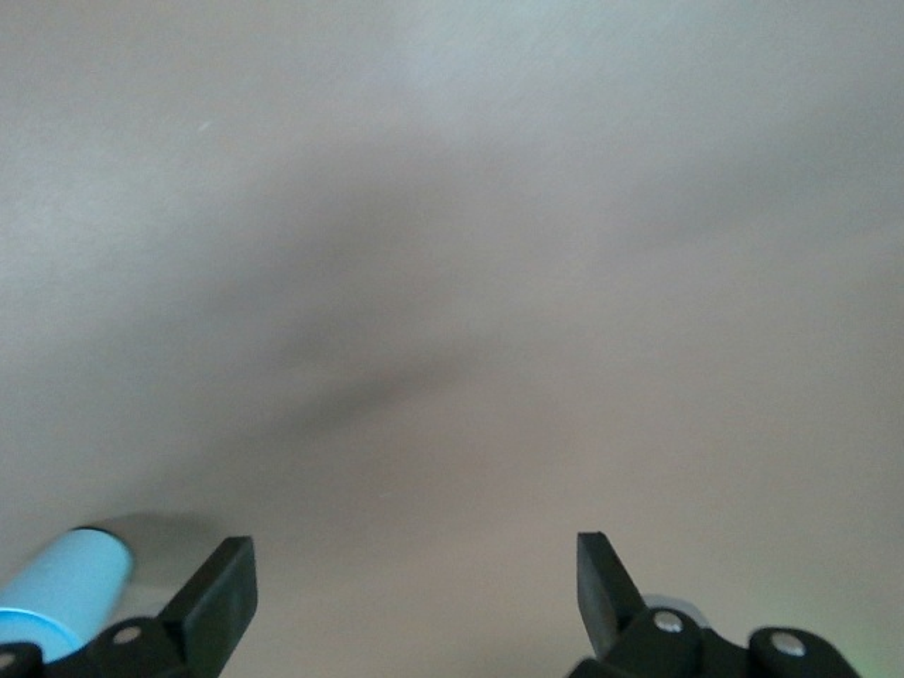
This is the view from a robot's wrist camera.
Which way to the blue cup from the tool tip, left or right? left
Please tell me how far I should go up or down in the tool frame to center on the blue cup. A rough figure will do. down: 130 millimetres
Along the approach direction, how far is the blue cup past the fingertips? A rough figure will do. ~178 millimetres
